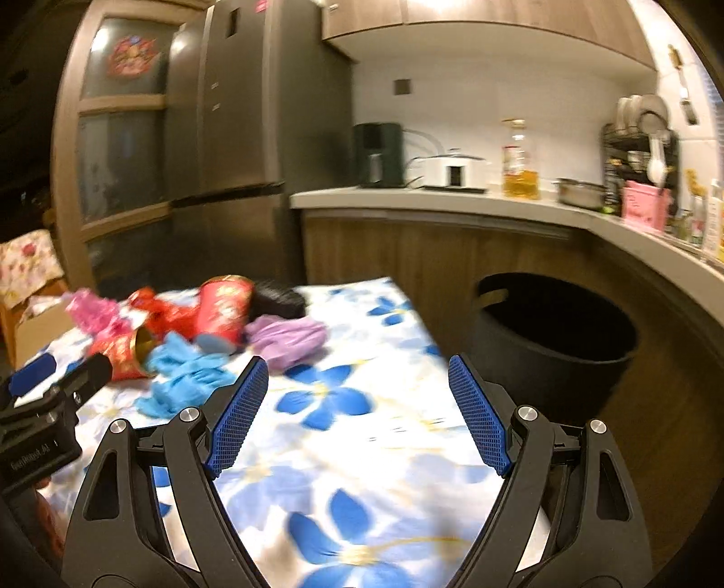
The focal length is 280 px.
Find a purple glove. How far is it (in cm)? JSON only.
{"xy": [283, 342], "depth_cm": 27.4}
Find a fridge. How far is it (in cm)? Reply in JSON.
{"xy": [257, 123], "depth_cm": 73.7}
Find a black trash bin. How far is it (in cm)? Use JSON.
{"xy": [556, 343], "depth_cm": 33.6}
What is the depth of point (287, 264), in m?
0.96
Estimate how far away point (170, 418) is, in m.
0.20
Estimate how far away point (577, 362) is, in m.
0.16
